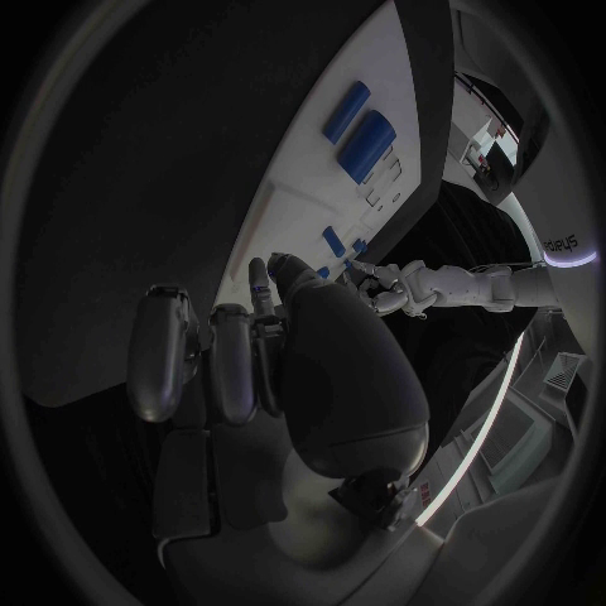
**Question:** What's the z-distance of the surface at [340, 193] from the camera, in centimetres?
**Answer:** 20.4

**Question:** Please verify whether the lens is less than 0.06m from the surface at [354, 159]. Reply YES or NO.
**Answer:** NO

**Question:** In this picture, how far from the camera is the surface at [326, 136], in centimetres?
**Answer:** 11.7

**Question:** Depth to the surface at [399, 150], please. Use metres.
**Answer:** 0.190

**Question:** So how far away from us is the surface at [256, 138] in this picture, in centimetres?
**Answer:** 10.2

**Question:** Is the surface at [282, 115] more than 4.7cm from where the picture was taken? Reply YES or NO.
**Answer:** YES

